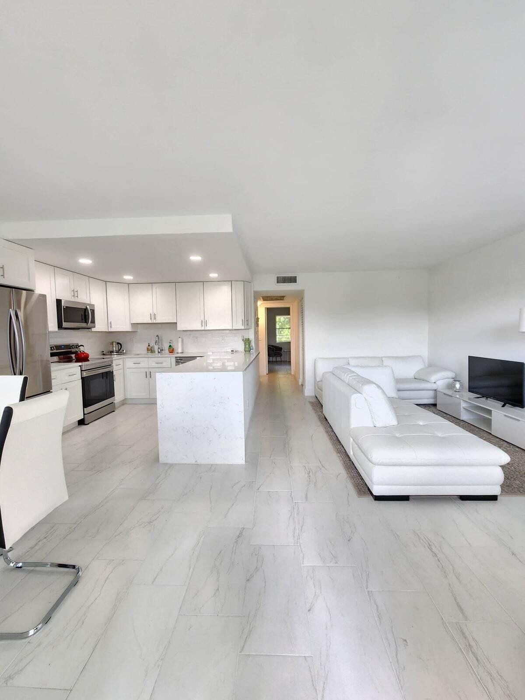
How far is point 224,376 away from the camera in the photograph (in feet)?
9.76

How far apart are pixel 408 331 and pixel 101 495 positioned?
5882 millimetres

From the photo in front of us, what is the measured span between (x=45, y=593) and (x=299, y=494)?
1.66 m

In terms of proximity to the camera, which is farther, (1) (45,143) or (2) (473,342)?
(2) (473,342)

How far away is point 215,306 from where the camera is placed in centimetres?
566

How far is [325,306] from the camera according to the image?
243 inches

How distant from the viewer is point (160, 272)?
472 centimetres

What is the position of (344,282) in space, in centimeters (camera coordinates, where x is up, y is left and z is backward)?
(140, -169, -615)

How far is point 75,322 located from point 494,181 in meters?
5.22

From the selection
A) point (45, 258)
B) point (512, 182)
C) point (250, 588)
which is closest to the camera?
point (250, 588)

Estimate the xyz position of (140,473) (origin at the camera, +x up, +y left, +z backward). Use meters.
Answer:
(-1.18, 1.17, -2.83)

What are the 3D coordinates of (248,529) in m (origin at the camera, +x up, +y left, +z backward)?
(-1.18, 0.09, -1.95)

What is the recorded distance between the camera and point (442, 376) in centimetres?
497

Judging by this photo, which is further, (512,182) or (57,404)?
(512,182)

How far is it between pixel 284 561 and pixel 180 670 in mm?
690

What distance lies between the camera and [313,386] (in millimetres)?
6105

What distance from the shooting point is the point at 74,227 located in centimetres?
289

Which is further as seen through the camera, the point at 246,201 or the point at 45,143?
the point at 246,201

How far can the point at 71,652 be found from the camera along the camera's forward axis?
3.99 ft

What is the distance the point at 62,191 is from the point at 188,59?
165 cm

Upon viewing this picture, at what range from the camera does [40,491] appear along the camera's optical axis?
4.80ft

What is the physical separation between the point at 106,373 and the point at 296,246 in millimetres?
3671

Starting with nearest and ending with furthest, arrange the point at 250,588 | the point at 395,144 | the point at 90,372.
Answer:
the point at 250,588 < the point at 395,144 < the point at 90,372
